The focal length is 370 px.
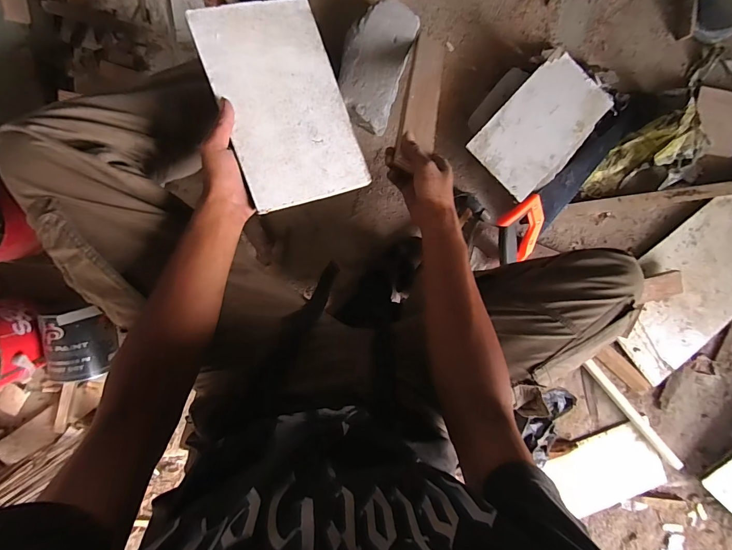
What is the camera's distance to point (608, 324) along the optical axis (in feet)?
1.663

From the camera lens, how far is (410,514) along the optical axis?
286 mm

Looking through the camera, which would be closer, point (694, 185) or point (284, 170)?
point (284, 170)

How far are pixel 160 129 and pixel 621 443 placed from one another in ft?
3.675

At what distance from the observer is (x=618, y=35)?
0.748 meters

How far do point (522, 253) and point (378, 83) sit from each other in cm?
43.5

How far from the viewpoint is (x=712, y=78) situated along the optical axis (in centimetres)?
77.0

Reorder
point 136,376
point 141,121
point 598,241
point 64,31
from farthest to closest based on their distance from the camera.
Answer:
point 598,241
point 64,31
point 141,121
point 136,376

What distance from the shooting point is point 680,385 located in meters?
0.859

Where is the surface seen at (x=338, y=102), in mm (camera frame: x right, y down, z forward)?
(-35, -222, 475)

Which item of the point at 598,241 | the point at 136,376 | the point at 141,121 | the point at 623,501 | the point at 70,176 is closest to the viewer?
the point at 136,376

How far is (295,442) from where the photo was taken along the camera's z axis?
346 mm

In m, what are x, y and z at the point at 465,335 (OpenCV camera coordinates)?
(0.115, 0.070, 0.428)

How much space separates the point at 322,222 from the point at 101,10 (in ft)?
1.794

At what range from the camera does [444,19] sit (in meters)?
0.725

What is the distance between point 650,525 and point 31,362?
1451mm

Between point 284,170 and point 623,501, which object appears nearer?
point 284,170

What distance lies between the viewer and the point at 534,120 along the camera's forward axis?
68.5cm

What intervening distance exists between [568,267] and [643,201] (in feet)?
1.355

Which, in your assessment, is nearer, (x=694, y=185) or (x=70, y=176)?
(x=70, y=176)

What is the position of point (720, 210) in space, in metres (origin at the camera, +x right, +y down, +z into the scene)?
(0.766, -0.141, 0.802)

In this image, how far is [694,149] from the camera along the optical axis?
2.429 feet

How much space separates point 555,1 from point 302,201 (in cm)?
69.4
